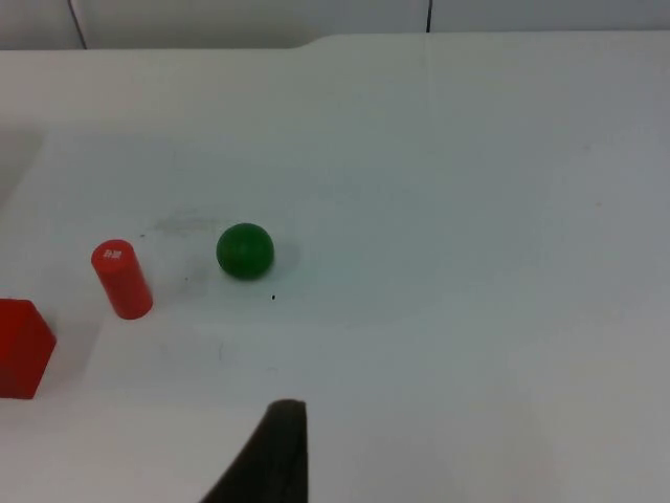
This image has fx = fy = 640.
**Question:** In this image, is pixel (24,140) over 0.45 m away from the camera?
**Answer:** yes

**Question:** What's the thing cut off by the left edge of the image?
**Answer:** A red block

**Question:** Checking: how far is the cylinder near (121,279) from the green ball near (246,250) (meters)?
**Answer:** approximately 0.090 m

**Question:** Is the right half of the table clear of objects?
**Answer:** Yes, it's empty.

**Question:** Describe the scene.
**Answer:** A few simple colored shapes sit on the left side of a mostly bare white surface, including a red cylinder, a green ball and a red block cut off by the left edge. A dark, blurry gripper part pokes in from the bottom.

